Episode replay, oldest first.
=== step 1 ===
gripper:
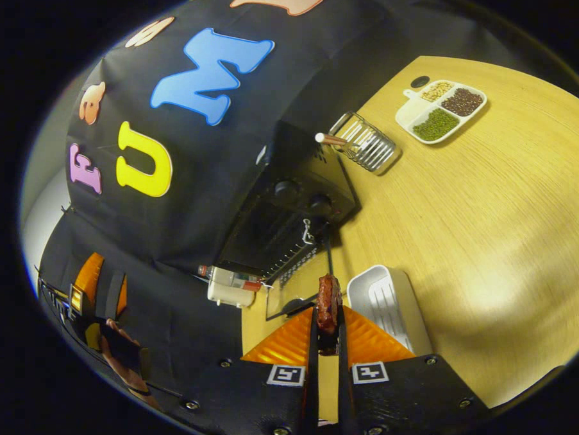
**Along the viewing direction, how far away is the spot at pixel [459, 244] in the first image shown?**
17.5 centimetres

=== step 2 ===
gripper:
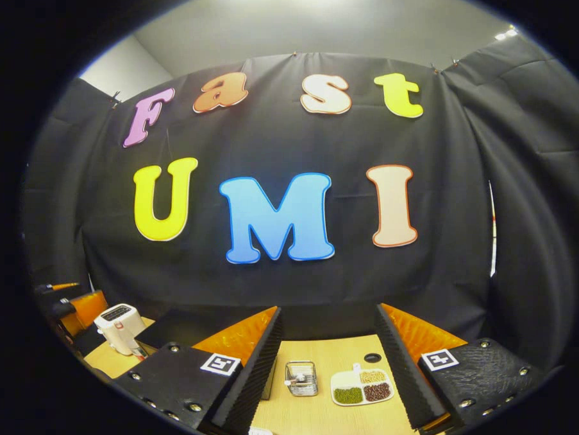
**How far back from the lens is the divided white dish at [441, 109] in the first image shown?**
22.4 centimetres

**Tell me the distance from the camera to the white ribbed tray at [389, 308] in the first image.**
21.4 centimetres

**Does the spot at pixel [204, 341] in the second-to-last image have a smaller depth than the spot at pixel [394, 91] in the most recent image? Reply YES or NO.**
NO

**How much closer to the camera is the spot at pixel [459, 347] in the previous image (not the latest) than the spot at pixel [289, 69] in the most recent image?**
53.6 centimetres

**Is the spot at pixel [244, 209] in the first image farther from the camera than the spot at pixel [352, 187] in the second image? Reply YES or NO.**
NO

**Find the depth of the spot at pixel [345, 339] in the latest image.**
58.8 centimetres

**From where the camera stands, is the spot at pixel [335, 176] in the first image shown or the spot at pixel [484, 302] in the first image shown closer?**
the spot at pixel [484, 302] in the first image shown

